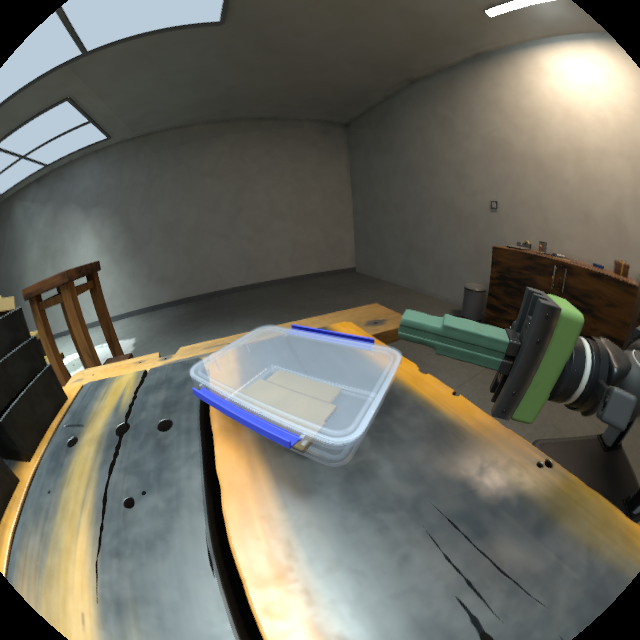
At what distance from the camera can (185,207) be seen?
3.261 m

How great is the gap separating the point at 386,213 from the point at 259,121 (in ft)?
9.036

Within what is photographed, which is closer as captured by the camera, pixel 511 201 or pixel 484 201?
pixel 511 201

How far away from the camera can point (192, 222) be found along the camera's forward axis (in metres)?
3.395

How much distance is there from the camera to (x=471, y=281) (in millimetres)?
2460

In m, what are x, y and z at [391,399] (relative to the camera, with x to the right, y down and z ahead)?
(0.105, 0.116, 0.336)

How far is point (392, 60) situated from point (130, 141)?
4047 millimetres

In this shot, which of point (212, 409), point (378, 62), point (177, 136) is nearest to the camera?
point (212, 409)

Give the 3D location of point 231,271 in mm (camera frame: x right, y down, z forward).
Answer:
(-1505, -825, 3935)

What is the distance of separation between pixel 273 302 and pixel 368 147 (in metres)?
3.079

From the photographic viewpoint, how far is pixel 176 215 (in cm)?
324.2

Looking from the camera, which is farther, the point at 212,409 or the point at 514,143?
the point at 514,143

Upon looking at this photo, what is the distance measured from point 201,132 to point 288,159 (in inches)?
63.82

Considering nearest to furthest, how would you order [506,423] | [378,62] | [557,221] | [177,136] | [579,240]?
[506,423], [579,240], [557,221], [378,62], [177,136]

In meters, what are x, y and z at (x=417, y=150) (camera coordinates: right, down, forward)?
(1.306, -2.270, 2.558)

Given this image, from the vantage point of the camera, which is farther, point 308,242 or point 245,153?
point 308,242

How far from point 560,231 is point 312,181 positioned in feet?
12.685

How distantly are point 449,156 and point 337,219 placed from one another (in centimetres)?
251.6

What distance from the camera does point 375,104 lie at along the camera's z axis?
283.8 centimetres

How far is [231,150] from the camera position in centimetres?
321.2

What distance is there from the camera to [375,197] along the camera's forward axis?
3.695 meters

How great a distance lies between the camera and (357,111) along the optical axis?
3143 mm

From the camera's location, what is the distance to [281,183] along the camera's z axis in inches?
147.69
